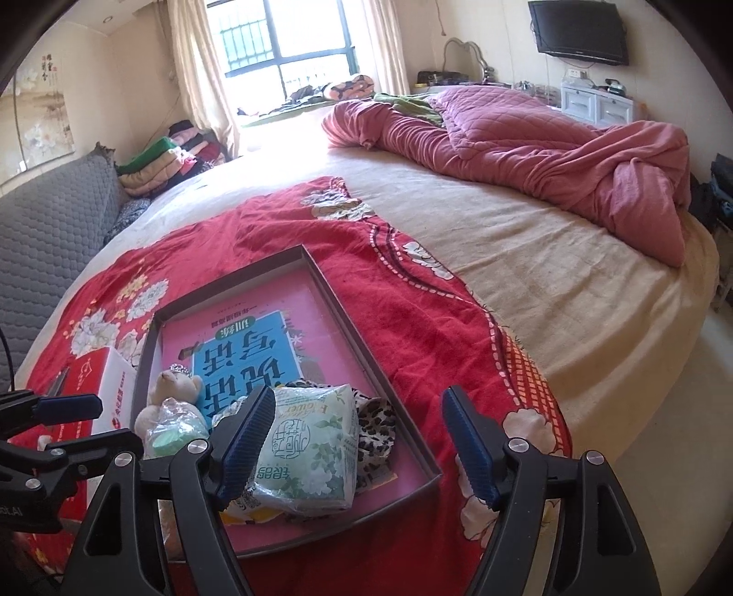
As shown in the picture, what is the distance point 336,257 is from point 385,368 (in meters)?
0.186

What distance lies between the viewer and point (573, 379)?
178 mm

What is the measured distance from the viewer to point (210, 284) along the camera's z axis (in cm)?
32.0

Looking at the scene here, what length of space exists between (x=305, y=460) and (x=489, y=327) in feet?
0.577

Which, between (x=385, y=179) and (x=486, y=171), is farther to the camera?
(x=385, y=179)

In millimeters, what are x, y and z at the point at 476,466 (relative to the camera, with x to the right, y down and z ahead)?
(36, 48, 75)

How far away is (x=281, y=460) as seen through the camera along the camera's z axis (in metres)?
0.131

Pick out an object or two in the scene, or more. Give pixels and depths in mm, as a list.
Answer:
- teddy bear (172,390): 195 mm

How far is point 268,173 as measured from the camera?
2.860ft

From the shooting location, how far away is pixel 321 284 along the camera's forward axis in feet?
1.007

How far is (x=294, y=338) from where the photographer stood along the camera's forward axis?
0.870 ft

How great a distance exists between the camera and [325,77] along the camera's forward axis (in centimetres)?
259.0

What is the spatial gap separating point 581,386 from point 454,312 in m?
0.133

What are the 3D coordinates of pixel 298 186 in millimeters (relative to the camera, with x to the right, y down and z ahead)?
(-150, -305, 618)

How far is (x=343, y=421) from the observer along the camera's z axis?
5.92 inches

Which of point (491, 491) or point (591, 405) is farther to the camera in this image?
point (591, 405)

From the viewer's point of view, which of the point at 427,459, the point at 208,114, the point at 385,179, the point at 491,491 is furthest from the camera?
the point at 208,114

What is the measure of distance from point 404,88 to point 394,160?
2428mm
